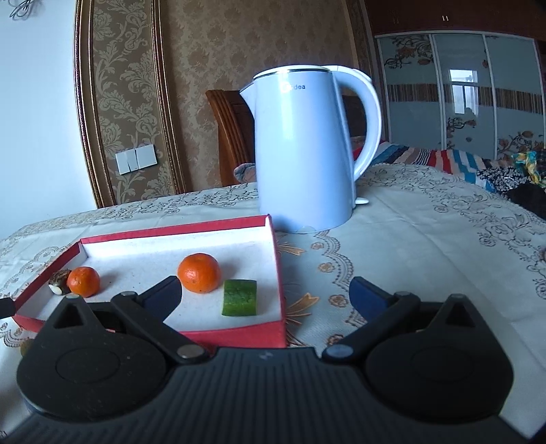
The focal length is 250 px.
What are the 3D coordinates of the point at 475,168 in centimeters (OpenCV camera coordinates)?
(137.0, -30.5, 120.8)

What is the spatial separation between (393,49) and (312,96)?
355.3 centimetres

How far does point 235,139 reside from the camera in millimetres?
1207

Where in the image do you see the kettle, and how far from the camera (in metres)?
(303, 146), 0.330 metres

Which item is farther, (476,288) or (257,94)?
(257,94)

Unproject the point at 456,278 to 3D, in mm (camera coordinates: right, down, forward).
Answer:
(197, 65, 202)

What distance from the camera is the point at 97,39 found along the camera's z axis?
0.685 meters

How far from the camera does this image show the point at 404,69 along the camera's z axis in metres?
2.626

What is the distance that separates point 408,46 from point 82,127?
11.984ft

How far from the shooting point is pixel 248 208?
47.4 centimetres

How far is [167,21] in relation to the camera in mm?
918

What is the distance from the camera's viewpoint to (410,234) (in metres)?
0.301

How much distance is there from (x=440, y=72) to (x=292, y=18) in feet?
7.189

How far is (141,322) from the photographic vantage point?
6.8cm

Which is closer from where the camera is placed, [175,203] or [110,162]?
[175,203]

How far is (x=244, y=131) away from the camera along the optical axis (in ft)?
4.089

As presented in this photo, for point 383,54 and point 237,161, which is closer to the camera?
point 237,161

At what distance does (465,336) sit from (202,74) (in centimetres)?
138.4
